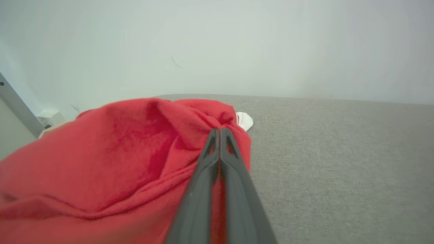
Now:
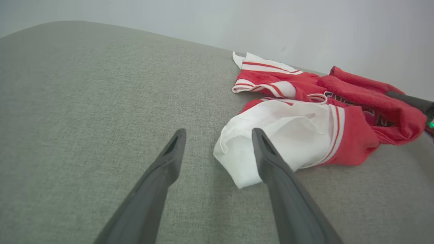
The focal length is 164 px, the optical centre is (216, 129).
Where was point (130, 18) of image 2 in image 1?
[215, 71]
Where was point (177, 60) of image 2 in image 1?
[325, 149]
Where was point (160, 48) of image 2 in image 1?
[286, 126]
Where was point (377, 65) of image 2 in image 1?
out of view
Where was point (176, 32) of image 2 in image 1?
[265, 76]
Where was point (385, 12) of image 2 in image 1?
out of view
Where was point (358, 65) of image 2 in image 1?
out of view
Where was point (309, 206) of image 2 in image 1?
on the gripper
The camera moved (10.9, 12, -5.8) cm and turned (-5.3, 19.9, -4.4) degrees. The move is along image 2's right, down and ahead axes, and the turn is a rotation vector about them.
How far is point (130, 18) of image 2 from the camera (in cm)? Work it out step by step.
Match in image 1: (215, 71)
Lens distortion: too large to triangulate
Depth by eye ≈ 44.9 cm
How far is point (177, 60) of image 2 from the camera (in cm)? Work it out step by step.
Match in image 1: (325, 149)
Lens distortion: small
Without the rotation = (325, 149) rotated by (5.3, -19.9, 4.4) degrees = (255, 137)
Parallax in x = 255 - 177 = 78 px
Pixels from centre = 255 - 216 = 39 px
Depth = (focal length × move right - pixels from centre × move ahead) / parallax = (164 × 10.9 - 39 × (-5.8)) / 78 = (1787.6 - (-226.2)) / 78 = 2013.8 / 78 = 25.8 cm
